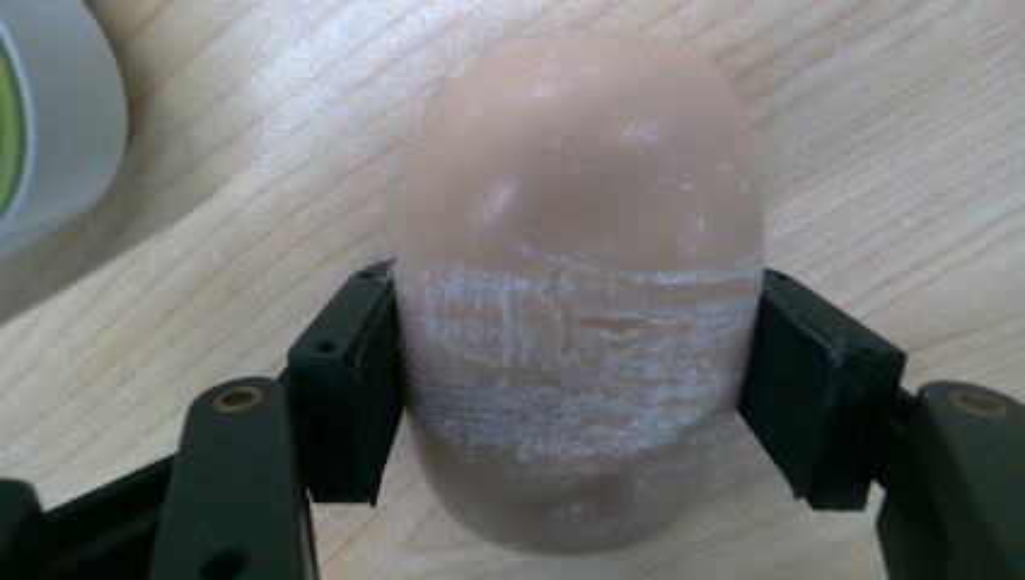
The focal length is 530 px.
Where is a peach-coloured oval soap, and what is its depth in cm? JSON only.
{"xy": [578, 269], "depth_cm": 6.9}
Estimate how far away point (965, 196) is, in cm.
9.5
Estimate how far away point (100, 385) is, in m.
0.11
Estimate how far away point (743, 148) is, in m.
0.07
